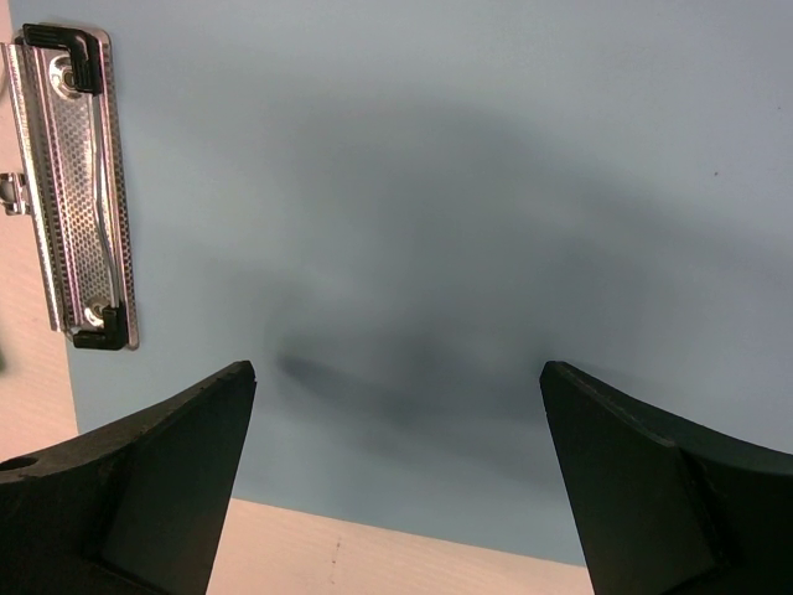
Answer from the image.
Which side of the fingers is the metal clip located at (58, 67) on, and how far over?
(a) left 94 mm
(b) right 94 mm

(a)

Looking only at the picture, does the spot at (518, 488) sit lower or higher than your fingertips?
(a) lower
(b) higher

(a)

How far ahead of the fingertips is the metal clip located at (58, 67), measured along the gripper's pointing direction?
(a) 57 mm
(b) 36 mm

(a)

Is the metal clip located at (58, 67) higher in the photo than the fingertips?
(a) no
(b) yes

(b)

